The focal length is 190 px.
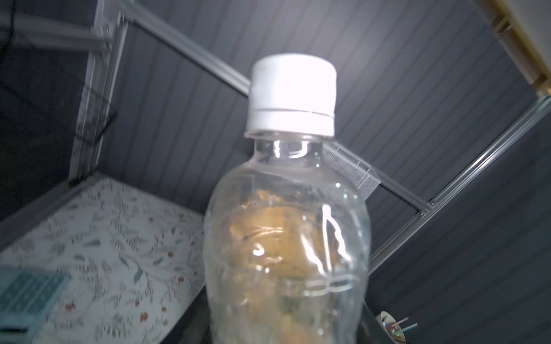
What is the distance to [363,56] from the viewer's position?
0.54 m

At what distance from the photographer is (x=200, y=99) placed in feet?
1.85

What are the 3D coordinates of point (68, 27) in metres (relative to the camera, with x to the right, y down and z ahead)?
(-0.400, -0.261, 0.373)

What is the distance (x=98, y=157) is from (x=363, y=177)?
84.8 centimetres

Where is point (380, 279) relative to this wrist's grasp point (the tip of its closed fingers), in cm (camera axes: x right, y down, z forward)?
(48.5, 41.6, 80.6)

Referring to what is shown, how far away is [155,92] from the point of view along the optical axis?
1.794 ft

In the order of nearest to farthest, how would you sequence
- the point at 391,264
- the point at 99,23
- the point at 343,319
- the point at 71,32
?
the point at 343,319
the point at 71,32
the point at 99,23
the point at 391,264

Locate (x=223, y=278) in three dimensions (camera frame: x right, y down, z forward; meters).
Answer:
(-0.019, 0.037, 0.071)

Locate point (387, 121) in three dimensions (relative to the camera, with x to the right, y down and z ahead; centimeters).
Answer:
(36.5, -15.5, 63.6)

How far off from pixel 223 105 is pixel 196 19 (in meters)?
0.20

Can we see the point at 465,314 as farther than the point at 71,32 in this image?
Yes

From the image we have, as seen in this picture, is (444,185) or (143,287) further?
(444,185)

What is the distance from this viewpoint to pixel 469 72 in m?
0.58

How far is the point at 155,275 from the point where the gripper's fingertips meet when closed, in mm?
527

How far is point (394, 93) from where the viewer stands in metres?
0.59

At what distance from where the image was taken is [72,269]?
0.41 m

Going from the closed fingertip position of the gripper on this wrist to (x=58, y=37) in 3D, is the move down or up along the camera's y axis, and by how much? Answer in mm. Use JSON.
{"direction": "up", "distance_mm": 279}

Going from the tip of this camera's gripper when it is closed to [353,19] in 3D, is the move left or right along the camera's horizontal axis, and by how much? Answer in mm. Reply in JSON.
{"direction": "right", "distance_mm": 202}

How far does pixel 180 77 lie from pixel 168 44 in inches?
2.85

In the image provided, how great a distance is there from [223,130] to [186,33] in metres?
0.25

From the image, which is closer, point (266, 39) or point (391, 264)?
point (266, 39)

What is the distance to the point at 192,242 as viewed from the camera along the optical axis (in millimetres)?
609

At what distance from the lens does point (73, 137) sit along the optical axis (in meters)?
0.53

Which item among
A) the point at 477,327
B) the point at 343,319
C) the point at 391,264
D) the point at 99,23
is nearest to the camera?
the point at 343,319

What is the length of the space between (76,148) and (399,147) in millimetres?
1016

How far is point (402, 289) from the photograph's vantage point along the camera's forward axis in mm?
800

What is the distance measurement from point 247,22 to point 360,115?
16.15 inches
